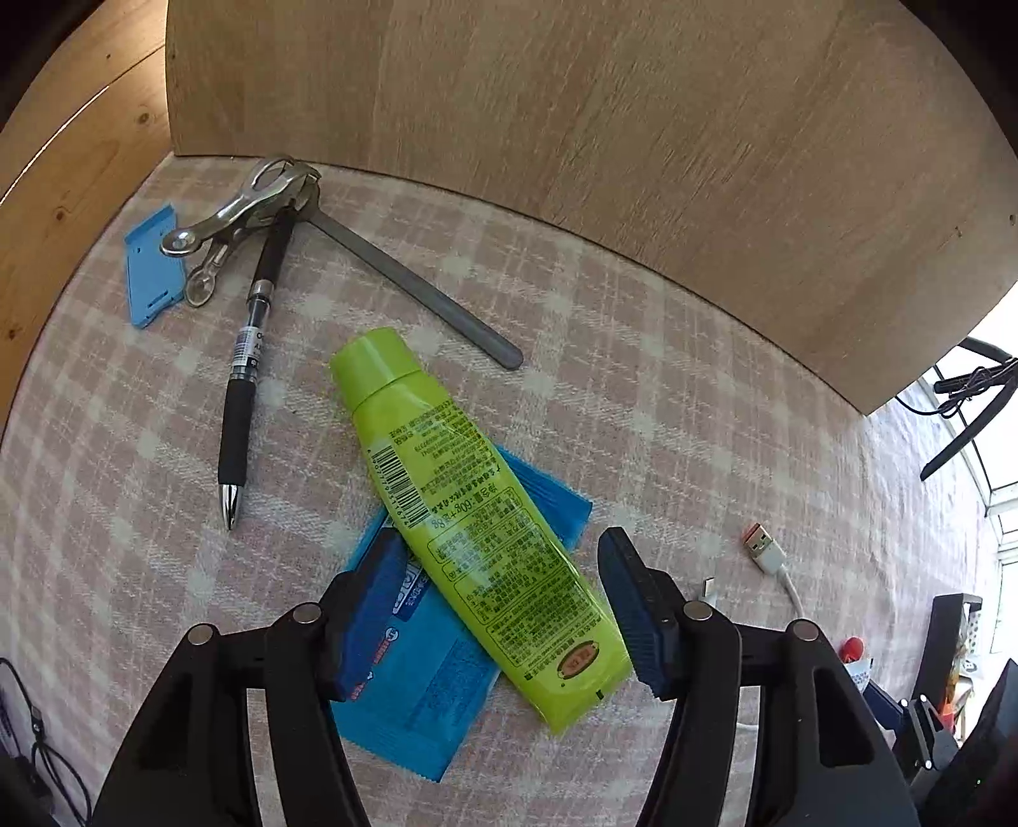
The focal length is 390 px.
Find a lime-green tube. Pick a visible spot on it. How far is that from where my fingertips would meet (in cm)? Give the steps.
Where the fingertips would meet: pixel (502, 533), depth: about 13.1 cm
Lime-green tube: pixel (471, 522), depth: about 10.6 cm
Forward = object depth - fingertip depth = 10.6 - 13.1 = -2.5 cm
Right of the fingertips: about -0.9 cm
Down from the fingertips: about -0.9 cm
Straight-line distance = sqrt(forward^2 + right^2 + down^2) = sqrt((-2.5)^2 + (-0.9)^2 + (-0.9)^2) = 2.8 cm
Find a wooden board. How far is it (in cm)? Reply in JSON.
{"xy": [573, 159], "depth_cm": 14.0}
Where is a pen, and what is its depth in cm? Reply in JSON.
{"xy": [245, 395], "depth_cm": 11.0}
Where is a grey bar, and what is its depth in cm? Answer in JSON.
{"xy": [414, 287], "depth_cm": 13.8}
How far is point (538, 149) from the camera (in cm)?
13.9
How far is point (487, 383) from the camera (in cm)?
13.5
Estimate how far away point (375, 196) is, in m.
0.15
